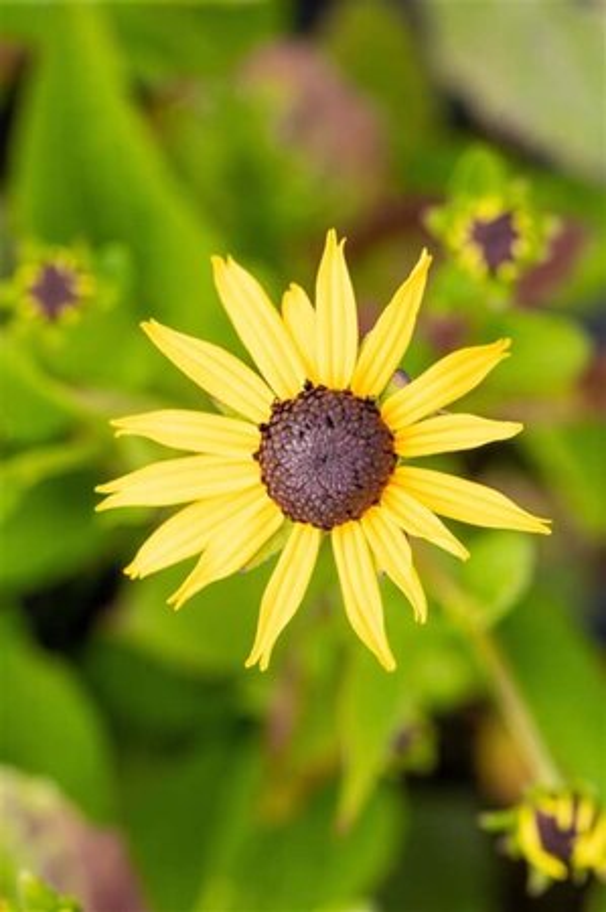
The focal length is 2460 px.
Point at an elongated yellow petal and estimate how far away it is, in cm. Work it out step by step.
Pixel: (181, 481)
Edges: (98, 491), (258, 469)
Span in pixels = sqrt((258 - 98)**2 + (491 - 469)**2) = 162 px
Actual span ~ 2.0 cm
Depth = focal length * actual span / span in pixels = 2460 * 2.0 / 162 = 30.4 cm
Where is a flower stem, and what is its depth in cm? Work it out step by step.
Pixel: (497, 675)
Edges: (434, 564), (556, 785)
Span in pixels = sqrt((556 - 434)**2 + (785 - 564)**2) = 252 px
Actual span ~ 3.8 cm
Depth = focal length * actual span / span in pixels = 2460 * 3.8 / 252 = 37.1 cm
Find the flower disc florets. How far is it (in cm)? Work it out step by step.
Pixel: (325, 457)
Edges: (315, 525), (337, 392)
Span in pixels = sqrt((337 - 315)**2 + (525 - 392)**2) = 135 px
Actual span ~ 1.7 cm
Depth = focal length * actual span / span in pixels = 2460 * 1.7 / 135 = 31.0 cm
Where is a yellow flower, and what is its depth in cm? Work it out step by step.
Pixel: (315, 450)
Edges: (100, 507), (505, 353)
Span in pixels = sqrt((505 - 100)**2 + (507 - 353)**2) = 433 px
Actual span ~ 5.5 cm
Depth = focal length * actual span / span in pixels = 2460 * 5.5 / 433 = 31.2 cm
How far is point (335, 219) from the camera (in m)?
0.51
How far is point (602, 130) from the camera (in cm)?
51.4
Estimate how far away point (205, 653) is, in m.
0.44
